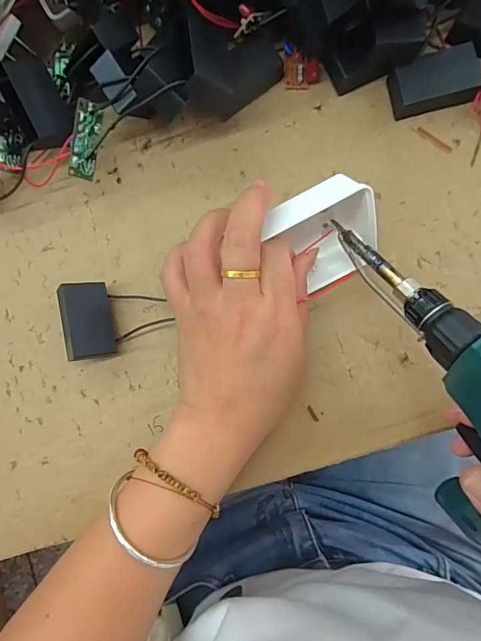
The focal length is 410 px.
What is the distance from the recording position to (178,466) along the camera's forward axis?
0.223 meters

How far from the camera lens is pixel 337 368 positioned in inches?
10.72

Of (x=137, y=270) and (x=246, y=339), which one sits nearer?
(x=246, y=339)

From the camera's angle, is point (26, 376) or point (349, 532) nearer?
point (26, 376)

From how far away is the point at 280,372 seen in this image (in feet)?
0.720

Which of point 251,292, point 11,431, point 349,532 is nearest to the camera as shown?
point 251,292

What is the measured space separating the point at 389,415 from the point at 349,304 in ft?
0.247

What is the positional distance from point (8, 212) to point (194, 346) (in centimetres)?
17.6

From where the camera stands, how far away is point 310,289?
0.266 m

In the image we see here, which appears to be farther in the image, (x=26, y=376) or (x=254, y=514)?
(x=254, y=514)

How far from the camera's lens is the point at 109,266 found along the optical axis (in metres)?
0.281

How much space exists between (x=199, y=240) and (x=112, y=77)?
4.62 inches

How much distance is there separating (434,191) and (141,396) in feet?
0.769

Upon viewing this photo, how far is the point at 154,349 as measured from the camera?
0.899 ft

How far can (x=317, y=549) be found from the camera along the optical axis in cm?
34.3

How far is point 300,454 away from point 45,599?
16.9 cm

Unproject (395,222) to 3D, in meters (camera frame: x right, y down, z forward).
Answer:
(0.099, -0.062, 0.284)

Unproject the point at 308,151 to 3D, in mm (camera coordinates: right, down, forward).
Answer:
(45, -112, 292)

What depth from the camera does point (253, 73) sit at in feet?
0.919

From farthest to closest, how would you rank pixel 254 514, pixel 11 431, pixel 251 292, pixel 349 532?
pixel 254 514, pixel 349 532, pixel 11 431, pixel 251 292

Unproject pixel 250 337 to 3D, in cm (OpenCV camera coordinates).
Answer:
(0.5, 1.0, 21.0)

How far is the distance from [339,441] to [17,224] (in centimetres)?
26.6

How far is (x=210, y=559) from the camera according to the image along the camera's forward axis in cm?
37.3
